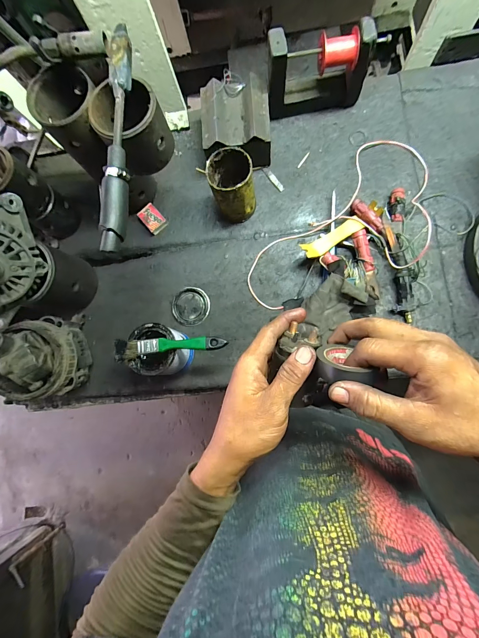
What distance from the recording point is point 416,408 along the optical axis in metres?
0.212

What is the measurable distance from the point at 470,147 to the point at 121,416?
155.2 cm

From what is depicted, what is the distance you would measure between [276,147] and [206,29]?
0.827 metres

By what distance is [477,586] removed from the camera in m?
0.193

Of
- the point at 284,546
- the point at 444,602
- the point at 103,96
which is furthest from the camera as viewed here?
the point at 103,96

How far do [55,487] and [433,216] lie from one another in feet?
6.100

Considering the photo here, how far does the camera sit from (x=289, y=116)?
577mm

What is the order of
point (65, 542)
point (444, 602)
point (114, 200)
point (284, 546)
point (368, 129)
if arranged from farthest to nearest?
point (65, 542)
point (368, 129)
point (114, 200)
point (284, 546)
point (444, 602)

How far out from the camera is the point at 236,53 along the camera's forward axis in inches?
31.07

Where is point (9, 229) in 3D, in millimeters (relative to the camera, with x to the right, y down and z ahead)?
(-327, -127, 415)

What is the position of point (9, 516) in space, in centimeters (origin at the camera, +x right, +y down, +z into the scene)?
(-114.6, 98.3, 145.6)

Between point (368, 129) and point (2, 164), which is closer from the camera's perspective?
point (2, 164)

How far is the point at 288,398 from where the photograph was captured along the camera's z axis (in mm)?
255

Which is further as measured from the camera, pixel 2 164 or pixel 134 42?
pixel 134 42

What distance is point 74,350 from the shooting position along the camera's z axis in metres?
0.515

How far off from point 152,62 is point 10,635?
1958mm

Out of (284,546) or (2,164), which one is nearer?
(284,546)

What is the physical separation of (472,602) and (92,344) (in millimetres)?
618

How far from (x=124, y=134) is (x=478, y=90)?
67.5cm

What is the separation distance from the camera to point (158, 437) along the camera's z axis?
1411mm

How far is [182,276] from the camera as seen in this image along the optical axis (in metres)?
0.579

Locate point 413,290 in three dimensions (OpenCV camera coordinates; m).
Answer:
(0.308, -0.051, 0.518)

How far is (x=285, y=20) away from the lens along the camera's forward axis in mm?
1650
